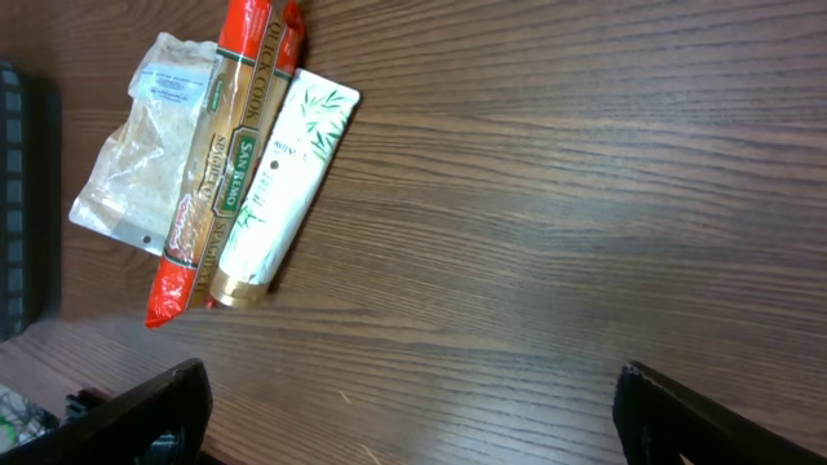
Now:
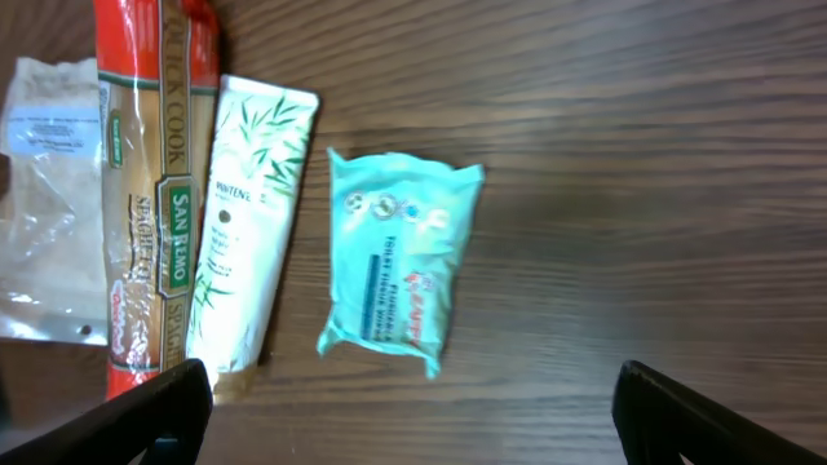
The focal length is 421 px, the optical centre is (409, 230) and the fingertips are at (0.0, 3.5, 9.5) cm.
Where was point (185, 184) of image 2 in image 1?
[252, 135]
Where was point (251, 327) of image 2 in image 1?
[271, 253]
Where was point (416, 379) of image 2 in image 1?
[385, 320]
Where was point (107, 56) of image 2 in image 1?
[227, 37]
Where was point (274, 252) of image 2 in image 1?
[303, 200]
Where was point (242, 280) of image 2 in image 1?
[275, 215]
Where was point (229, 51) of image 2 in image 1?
[307, 52]
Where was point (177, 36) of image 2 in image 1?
[275, 34]
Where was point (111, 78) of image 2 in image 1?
[224, 52]
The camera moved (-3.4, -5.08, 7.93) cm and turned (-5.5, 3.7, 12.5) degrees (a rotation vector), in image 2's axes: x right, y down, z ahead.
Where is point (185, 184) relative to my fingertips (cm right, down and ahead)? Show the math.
In image 1: (252, 135)
Lens distortion: small
Without the rotation = (252, 135) rotated by (5.5, -3.7, -12.5) degrees = (194, 130)
Parallax in y = 130 - 184 = -54 px
Pixels from centre = 130 - 230 = -100 px
Depth = (focal length * move down - pixels from centre * move ahead) / parallax = (421 * (-5.08) - (-100) * 7.93) / (-54) = (-2138.68 - (-793)) / (-54) = -1345.68 / (-54) = 24.9 cm
Right of the camera = (x - centre x) * depth / focal length = (185 - 409) * 24.9 / 421 = -13.2 cm
Down from the camera = (y - centre y) * depth / focal length = (184 - 230) * 24.9 / 421 = -2.7 cm
From the fingertips = (right, down, depth) - fingertips = (-13.2, -2.7, 24.9) - (0.0, 3.5, 9.5) = (-13.2, -6.2, 15.4) cm
If I closed now, would that point be between the fingertips? no
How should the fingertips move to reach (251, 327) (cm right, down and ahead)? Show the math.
In image 1: (271, 253)
Lens distortion: small
Without the rotation = (271, 253) rotated by (5.5, -3.7, -12.5) degrees = (245, 246)
Parallax in y = 246 - 327 = -81 px
Pixels from centre = 246 - 230 = 16 px
Depth = (focal length * move down - pixels from centre * move ahead) / parallax = (421 * (-5.08) - 16 * 7.93) / (-81) = (-2138.68 - 126.88) / (-81) = -2265.56 / (-81) = 28.0 cm
Right of the camera = (x - centre x) * depth / focal length = (251 - 409) * 28.0 / 421 = -10.5 cm
Down from the camera = (y - centre y) * depth / focal length = (327 - 230) * 28.0 / 421 = 6.5 cm
From the fingertips = (right, down, depth) - fingertips = (-10.5, 6.5, 28.0) - (0.0, 3.5, 9.5) = (-10.5, 3.0, 18.5) cm
If I closed now, would that point be between the fingertips? no
